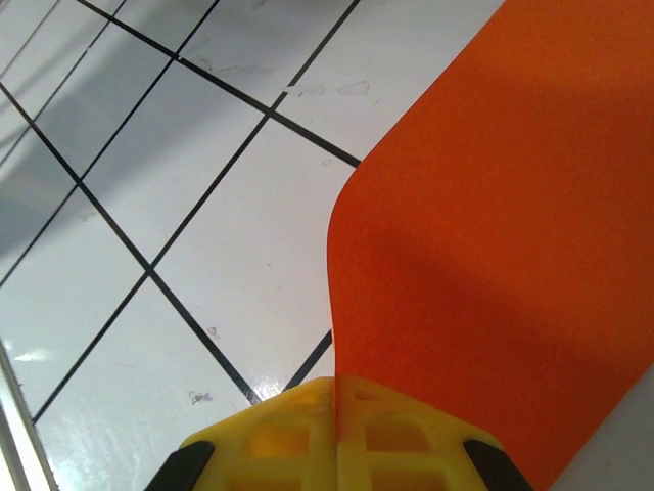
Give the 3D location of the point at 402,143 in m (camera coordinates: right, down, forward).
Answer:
(0.030, -0.042, 0.162)

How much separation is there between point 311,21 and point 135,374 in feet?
0.65

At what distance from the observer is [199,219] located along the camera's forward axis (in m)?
0.20

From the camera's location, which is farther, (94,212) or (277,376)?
(94,212)

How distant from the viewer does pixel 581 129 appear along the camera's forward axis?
13.1 cm

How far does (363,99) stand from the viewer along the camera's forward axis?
0.18 meters

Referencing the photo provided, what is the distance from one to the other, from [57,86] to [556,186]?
1.146ft

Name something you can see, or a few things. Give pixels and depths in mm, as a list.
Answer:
- white desk (153, 183): 224 mm
- orange paper (491, 205): 137 mm

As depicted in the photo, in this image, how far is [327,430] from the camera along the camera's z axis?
0.219ft

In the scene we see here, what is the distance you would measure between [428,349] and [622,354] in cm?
5.3

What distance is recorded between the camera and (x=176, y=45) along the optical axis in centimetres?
25.7

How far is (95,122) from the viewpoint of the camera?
0.27 metres

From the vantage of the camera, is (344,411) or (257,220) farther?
(257,220)

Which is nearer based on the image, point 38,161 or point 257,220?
point 257,220

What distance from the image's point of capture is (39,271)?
24.4cm

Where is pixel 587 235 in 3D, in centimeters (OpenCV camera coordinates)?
(7.9, -0.4, 12.1)

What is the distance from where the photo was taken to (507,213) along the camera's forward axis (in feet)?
0.44

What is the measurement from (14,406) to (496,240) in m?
0.25
